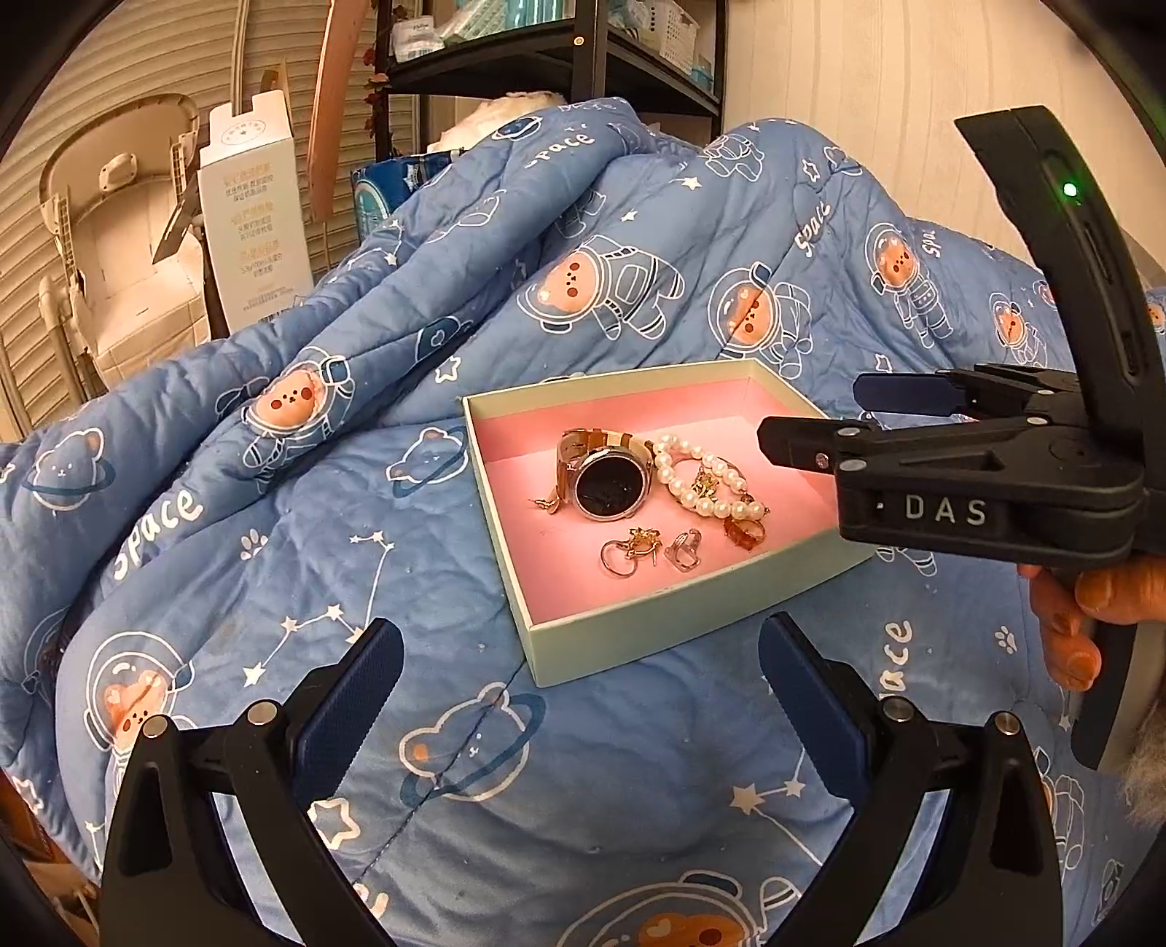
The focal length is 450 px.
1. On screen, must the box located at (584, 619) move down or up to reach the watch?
up
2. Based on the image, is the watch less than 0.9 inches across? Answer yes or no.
no
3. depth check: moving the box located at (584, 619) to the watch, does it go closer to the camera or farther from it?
farther
